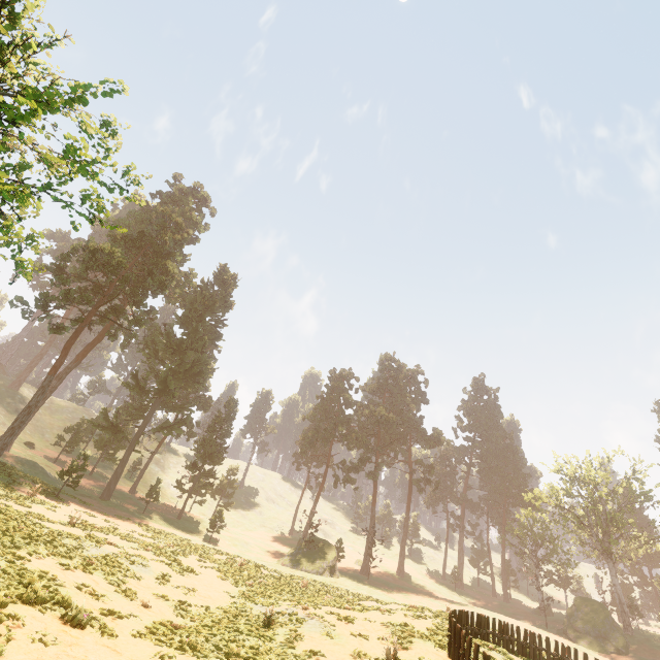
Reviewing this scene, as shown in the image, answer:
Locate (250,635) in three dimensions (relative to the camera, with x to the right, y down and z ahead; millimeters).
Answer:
(-3073, 11756, 12688)

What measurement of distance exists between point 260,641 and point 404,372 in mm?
55617

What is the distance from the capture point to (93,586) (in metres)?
12.4

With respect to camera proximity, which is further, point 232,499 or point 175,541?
point 232,499

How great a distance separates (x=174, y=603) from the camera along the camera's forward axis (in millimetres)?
14211

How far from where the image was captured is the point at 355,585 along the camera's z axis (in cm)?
3588

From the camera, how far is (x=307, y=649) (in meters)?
12.1

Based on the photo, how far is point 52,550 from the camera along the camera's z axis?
1372 cm

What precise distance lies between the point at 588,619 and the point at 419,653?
46.7 metres

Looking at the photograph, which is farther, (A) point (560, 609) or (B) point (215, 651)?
(A) point (560, 609)

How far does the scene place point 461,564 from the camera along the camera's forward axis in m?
61.9

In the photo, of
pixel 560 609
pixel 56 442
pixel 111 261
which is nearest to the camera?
pixel 111 261

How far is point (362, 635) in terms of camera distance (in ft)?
45.3

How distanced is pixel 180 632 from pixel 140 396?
32.9 metres

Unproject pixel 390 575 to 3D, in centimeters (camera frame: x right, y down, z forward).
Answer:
(950, 3873, 5197)

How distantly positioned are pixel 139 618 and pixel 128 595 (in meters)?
2.08

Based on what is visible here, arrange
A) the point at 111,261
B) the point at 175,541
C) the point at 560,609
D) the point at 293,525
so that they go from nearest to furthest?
the point at 175,541
the point at 111,261
the point at 293,525
the point at 560,609

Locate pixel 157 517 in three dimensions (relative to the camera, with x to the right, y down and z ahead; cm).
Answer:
(-1961, 2125, 3747)

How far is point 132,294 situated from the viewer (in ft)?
122

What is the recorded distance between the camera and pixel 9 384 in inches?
2399

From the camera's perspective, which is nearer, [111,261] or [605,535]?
[111,261]

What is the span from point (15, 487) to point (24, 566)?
17555mm

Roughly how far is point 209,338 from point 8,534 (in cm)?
3297
